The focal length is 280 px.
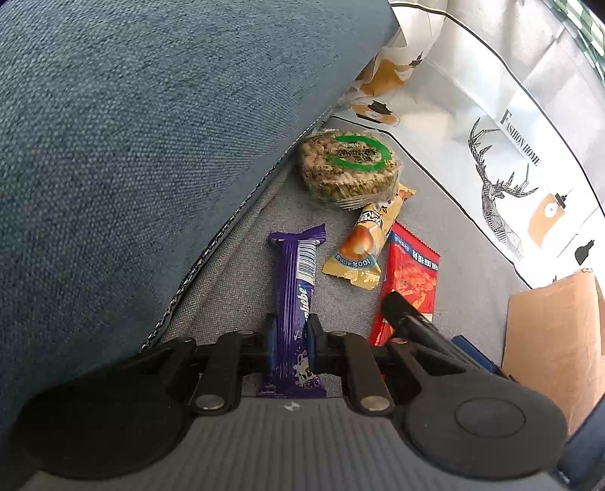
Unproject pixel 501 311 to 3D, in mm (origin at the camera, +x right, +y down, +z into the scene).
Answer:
(258, 73, 273)

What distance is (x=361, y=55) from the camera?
0.177 metres

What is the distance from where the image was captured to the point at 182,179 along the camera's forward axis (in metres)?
0.063

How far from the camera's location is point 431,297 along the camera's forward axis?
222mm

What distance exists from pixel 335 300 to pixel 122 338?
0.483 feet

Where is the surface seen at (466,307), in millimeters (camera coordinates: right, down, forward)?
(177, 57, 246)

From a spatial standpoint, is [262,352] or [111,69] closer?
[111,69]

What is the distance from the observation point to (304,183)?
228 mm

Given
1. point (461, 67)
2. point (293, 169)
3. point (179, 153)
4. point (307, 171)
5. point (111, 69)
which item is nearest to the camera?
point (111, 69)

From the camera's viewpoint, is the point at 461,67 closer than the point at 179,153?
No

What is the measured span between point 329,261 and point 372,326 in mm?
58

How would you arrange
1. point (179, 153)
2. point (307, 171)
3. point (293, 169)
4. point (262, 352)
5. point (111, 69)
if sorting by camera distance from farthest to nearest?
point (293, 169) → point (307, 171) → point (262, 352) → point (179, 153) → point (111, 69)

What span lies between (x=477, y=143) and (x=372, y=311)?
37.2 centimetres

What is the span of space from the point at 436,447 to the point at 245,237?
0.170m

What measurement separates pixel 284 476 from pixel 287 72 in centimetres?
11.6

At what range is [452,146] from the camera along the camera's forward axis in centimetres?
35.3

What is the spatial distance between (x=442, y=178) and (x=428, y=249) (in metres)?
0.122

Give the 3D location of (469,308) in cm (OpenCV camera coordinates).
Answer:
(18.4, 5.9, 24.8)

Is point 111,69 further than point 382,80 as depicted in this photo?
No

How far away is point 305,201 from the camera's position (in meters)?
0.220

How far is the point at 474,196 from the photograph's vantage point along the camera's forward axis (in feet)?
1.103

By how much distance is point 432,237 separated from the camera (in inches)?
10.17

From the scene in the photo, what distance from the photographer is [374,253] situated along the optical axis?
195mm
